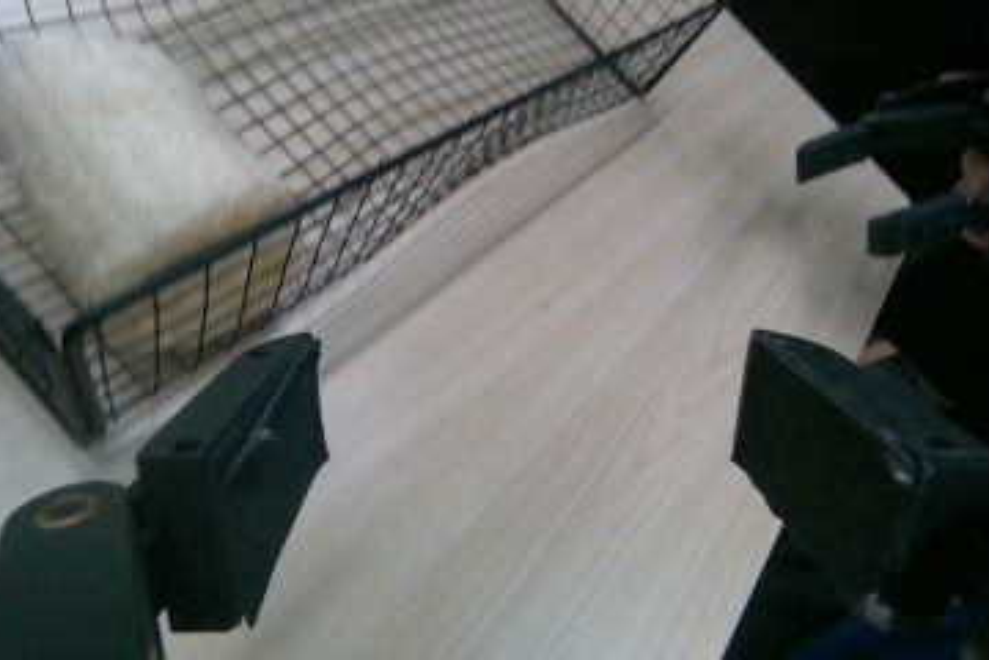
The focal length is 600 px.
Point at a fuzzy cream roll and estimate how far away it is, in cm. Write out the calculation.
Location: (144, 182)
Edge pixels: (20, 189), (202, 98)
Size in pixels = √((202 − 20)² + (189 − 98)²) = 203 px
Physical size ≈ 5.3 cm
Distance = focal length × physical size ÷ size in pixels = 600 × 5.3 ÷ 203 = 15.7 cm
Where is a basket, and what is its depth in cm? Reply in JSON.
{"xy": [380, 94], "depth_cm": 28.9}
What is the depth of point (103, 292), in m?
0.15
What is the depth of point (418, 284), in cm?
25.0
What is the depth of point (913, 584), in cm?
6.5
